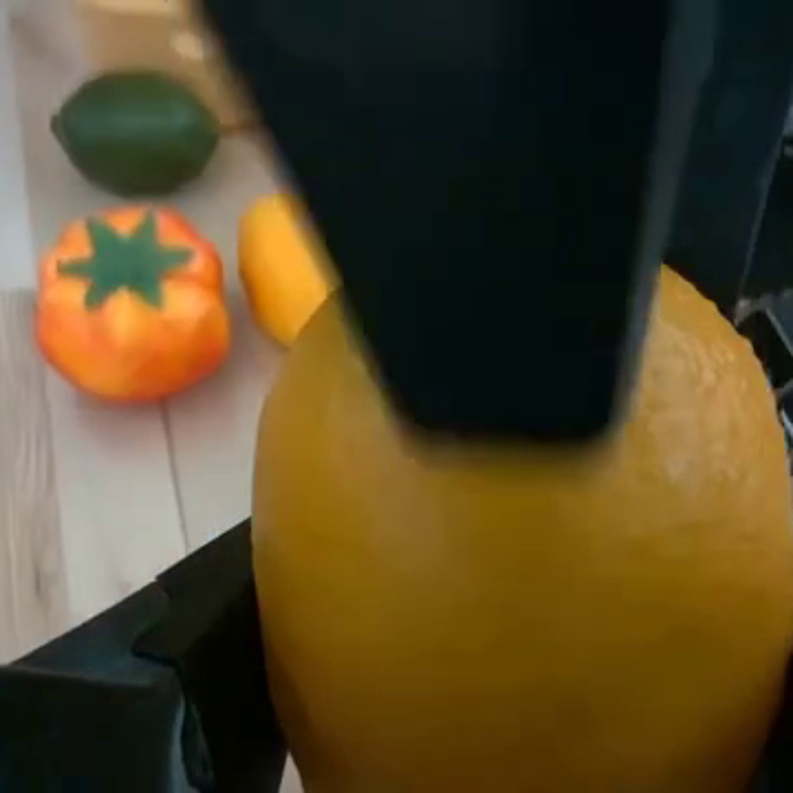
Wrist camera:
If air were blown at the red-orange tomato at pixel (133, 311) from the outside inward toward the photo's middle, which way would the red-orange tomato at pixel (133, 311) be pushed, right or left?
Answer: right
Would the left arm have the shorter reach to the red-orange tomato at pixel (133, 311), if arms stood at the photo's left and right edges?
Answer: yes
